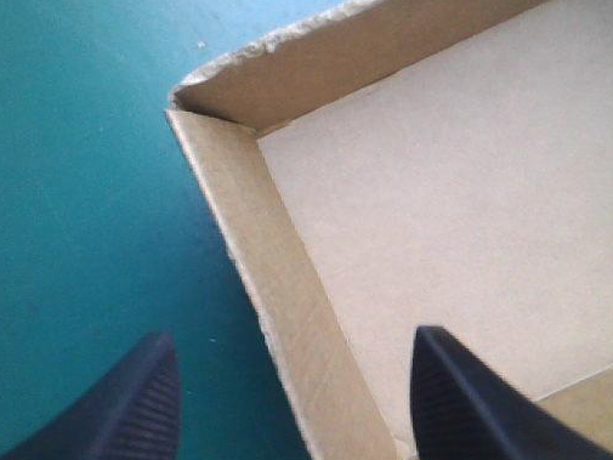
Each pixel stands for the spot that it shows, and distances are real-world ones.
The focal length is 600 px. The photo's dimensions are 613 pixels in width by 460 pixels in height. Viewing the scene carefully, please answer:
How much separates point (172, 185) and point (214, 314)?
0.068 metres

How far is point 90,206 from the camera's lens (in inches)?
11.50

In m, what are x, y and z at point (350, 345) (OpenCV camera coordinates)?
(0.020, 0.054, 0.283)

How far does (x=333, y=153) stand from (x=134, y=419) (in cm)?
20.7

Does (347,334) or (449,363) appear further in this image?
(347,334)

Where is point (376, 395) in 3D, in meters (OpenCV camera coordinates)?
(0.033, 0.077, 0.284)

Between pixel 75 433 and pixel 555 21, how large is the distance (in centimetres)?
27.6

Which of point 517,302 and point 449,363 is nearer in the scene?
point 449,363

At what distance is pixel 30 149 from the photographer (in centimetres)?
29.0

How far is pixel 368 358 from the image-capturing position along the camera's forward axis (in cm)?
28.4

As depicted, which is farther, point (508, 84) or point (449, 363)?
point (508, 84)

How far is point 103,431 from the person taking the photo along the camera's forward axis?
0.079 meters

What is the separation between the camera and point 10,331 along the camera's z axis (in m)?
0.294

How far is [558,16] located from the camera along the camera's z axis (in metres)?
0.279

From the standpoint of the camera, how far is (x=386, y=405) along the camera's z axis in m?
0.285

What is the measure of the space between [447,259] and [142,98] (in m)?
0.164

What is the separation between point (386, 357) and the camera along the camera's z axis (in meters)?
0.284

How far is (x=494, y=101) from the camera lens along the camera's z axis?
0.920ft

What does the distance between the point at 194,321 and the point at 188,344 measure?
0.012 m

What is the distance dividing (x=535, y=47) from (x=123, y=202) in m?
0.208

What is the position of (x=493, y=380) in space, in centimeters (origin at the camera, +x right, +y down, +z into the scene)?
(2.9, 2.3, 9.5)
